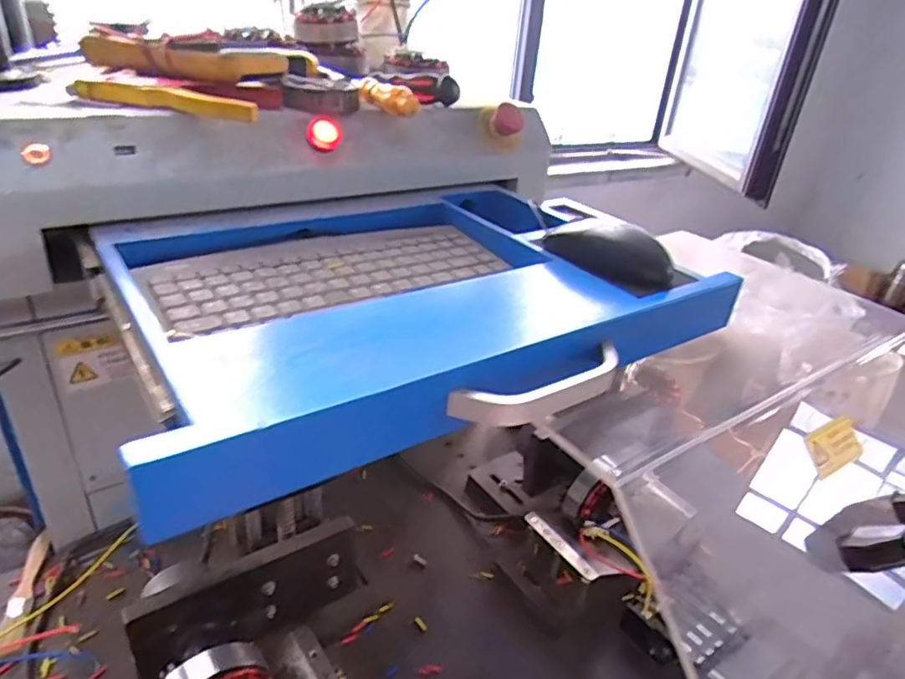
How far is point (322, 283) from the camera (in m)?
0.493
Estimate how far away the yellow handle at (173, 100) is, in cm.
51.3
